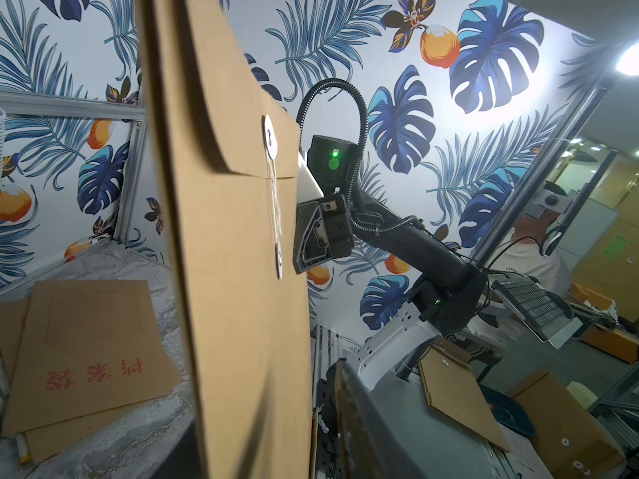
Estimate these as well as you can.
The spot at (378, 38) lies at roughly 65.6 centimeters from the camera.
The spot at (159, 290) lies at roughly 72.2 centimeters from the camera.
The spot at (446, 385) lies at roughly 97.1 centimeters from the camera.
